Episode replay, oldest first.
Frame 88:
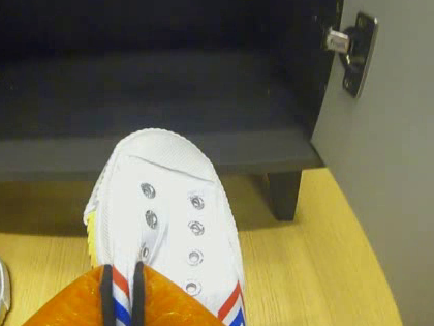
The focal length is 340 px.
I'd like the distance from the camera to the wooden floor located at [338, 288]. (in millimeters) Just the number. 297
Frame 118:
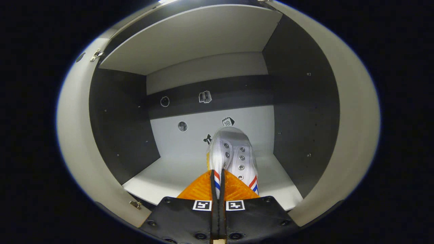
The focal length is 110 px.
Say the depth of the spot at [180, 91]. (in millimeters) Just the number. 353
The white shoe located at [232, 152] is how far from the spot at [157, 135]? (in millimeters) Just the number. 375
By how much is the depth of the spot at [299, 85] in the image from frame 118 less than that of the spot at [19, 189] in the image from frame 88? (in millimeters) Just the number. 192
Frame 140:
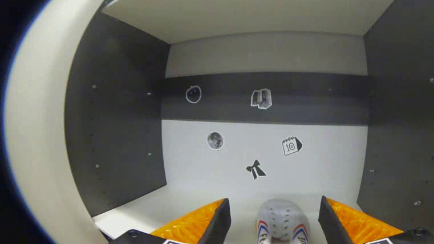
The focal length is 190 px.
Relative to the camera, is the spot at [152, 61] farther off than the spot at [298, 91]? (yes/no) Yes.
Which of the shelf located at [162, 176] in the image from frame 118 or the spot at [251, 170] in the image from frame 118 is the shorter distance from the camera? spot at [251, 170] in the image from frame 118
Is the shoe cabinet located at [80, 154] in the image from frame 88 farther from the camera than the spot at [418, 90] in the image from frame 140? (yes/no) Yes.
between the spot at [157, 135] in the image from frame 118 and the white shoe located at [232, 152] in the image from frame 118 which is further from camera spot at [157, 135] in the image from frame 118
